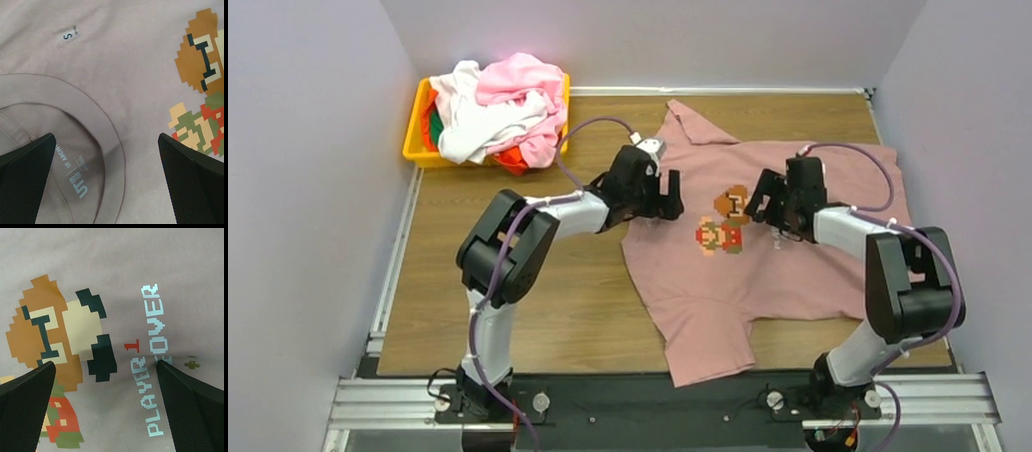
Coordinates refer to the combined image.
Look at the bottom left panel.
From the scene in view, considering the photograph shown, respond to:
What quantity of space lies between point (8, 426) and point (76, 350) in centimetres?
8.8

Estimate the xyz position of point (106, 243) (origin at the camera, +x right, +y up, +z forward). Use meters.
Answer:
(-0.005, 0.077, 0.147)

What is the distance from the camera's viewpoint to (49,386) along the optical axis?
136 millimetres

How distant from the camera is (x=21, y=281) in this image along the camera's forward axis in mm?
175

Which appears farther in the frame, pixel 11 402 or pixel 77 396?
pixel 77 396

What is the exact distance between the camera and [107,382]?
0.539 ft

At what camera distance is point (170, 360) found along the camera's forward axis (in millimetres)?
147

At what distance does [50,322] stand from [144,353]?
9.0cm

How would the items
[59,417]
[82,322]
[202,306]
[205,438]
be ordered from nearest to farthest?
[205,438], [202,306], [82,322], [59,417]

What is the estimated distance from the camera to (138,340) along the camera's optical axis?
149mm

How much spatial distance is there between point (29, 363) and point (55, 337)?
0.145ft

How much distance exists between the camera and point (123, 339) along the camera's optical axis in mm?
150

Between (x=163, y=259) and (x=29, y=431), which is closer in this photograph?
(x=29, y=431)

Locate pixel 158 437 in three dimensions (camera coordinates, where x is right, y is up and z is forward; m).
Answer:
(0.042, -0.087, 0.161)

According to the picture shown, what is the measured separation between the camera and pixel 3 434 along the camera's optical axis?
0.262 feet

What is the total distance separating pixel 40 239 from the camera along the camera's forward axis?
6.40 inches

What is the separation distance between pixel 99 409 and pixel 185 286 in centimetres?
13.1

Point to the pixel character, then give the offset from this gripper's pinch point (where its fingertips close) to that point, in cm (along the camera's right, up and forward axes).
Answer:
[55, 335], offset (-4.6, 2.5, 2.0)
